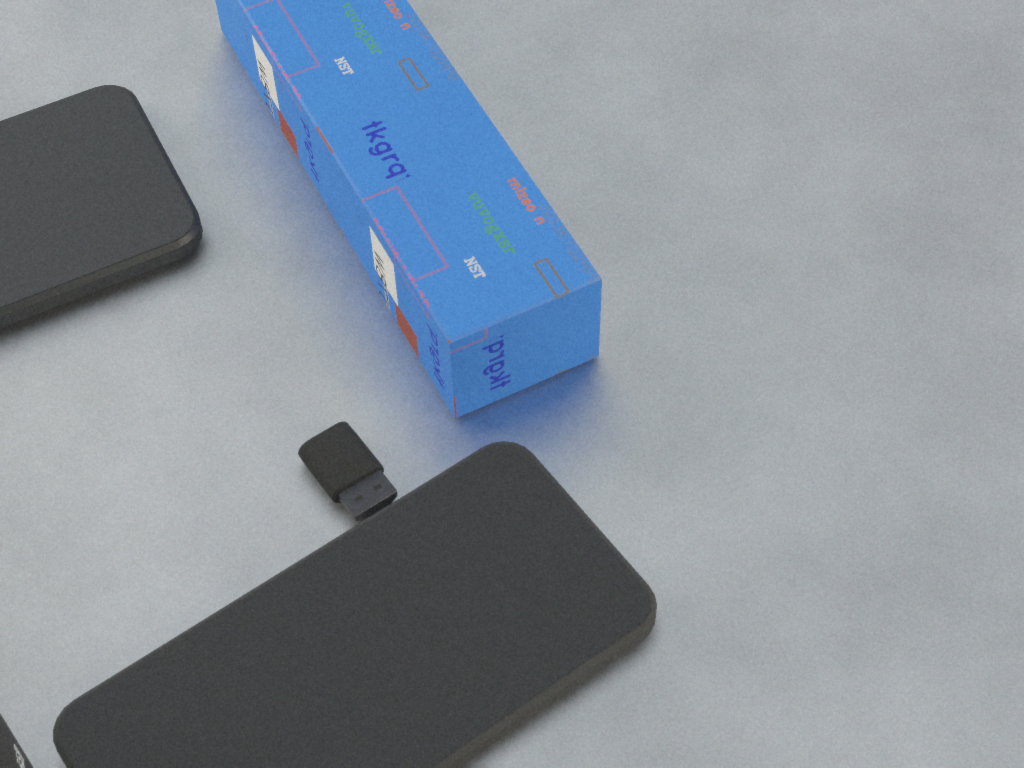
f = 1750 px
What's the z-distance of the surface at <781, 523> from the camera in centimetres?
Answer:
48.5 cm
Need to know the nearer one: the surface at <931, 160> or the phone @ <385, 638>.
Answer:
The phone @ <385, 638>
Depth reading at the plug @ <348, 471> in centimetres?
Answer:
48.7 cm
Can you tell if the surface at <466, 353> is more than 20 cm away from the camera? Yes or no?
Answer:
Yes
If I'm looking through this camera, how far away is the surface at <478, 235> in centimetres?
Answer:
49.6 cm
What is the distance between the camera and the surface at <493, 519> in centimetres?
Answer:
47.8 cm
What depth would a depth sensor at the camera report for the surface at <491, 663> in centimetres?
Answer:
45.3 cm
